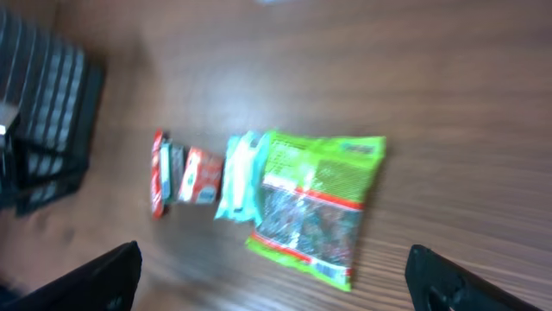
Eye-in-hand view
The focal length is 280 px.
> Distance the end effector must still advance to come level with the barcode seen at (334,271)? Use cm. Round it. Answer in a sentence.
Moving straight along its axis, the tool tip reaches the level of the barcode seen at (334,271) after 16 cm.
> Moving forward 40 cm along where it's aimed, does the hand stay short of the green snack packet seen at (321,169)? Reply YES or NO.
NO
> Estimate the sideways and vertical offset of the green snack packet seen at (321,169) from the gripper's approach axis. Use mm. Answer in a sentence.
To center the green snack packet seen at (321,169) on the tool axis, the gripper moves 54 mm right and 81 mm down.
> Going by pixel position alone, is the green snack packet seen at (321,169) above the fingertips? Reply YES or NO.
YES.
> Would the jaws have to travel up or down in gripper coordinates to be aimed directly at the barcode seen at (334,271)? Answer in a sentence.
In the gripper frame, pointing straight at the barcode seen at (334,271) requires the gripper to move down.
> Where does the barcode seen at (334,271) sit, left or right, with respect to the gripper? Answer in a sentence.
With respect to the fingers, the barcode seen at (334,271) is located on the right.
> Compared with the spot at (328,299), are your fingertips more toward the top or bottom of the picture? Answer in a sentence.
The fingertips are nearer the top of the picture than the spot at (328,299).
